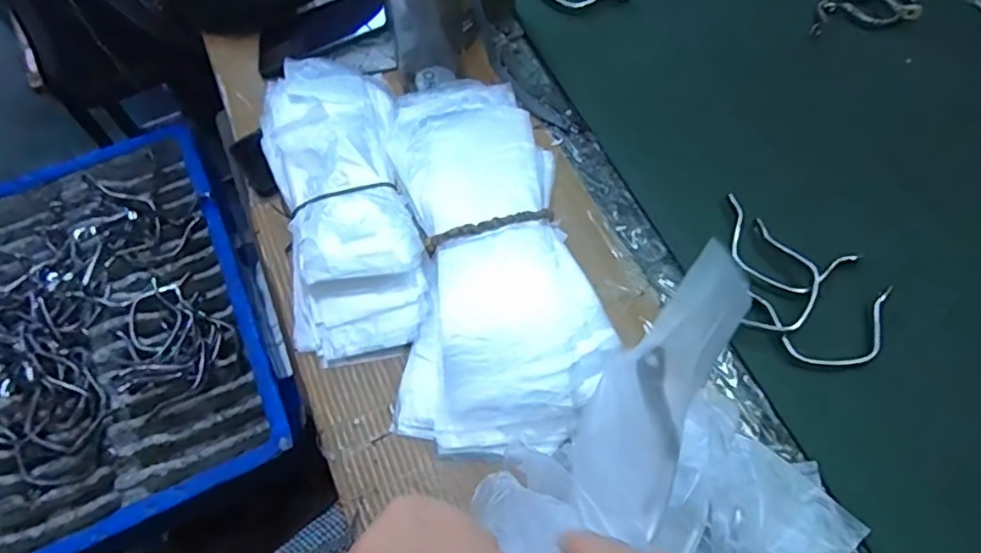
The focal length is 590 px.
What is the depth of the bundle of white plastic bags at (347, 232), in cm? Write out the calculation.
Edge pixels: (320, 59), (368, 354)
Actual size ≈ 28.2 cm
Size in the image = √((368 − 320)² + (354 − 59)²) = 299 px
Distance = focal length × actual size / size in the image = 590 × 28.2 / 299 = 55.6 cm
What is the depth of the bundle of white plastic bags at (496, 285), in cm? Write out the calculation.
Edge pixels: (496, 85), (503, 453)
Actual size ≈ 33.3 cm
Size in the image = √((503 − 496)² + (453 − 85)²) = 368 px
Distance = focal length × actual size / size in the image = 590 × 33.3 / 368 = 53.4 cm
